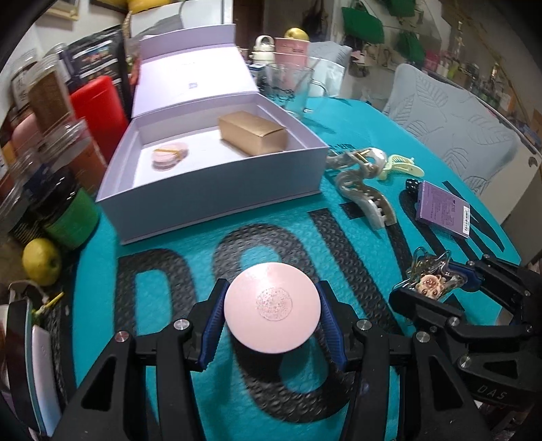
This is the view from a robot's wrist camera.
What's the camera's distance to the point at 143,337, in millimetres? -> 66
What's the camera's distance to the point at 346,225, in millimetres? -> 199
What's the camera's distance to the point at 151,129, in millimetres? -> 286
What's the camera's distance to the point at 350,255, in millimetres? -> 176
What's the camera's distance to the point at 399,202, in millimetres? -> 229
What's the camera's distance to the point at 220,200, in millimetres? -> 185
